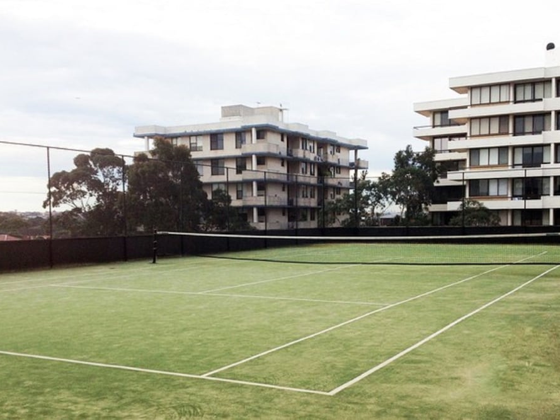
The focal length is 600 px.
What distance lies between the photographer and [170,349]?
7.61m

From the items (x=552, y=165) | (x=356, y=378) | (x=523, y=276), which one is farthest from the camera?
(x=552, y=165)

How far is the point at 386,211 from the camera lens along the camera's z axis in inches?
1924

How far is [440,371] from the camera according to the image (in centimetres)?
632

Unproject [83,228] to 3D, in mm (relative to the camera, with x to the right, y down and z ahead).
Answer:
(-9749, 937, 29724)

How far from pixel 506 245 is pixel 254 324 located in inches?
968

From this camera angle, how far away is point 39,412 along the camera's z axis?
5.21 m

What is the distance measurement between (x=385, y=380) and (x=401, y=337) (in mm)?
2173

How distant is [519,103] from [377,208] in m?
15.4

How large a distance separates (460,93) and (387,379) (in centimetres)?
5630

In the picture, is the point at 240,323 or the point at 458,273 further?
the point at 458,273

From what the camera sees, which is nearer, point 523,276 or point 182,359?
point 182,359

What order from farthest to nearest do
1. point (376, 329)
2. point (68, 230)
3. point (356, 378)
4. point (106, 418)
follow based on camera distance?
point (68, 230) → point (376, 329) → point (356, 378) → point (106, 418)

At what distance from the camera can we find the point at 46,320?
9.95 m

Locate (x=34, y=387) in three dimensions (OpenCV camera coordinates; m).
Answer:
(-2.45, 1.78, 5.99)

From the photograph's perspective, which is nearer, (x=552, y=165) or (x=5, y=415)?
(x=5, y=415)

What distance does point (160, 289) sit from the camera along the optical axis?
1398cm

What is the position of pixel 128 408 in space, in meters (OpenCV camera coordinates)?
(-1.33, 1.74, 5.25)

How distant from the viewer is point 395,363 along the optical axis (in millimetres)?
6726

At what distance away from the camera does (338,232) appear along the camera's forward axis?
38.0 meters

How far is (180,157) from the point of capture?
148 feet

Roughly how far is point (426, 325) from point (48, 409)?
5.62m

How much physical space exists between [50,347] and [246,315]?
3.36 meters
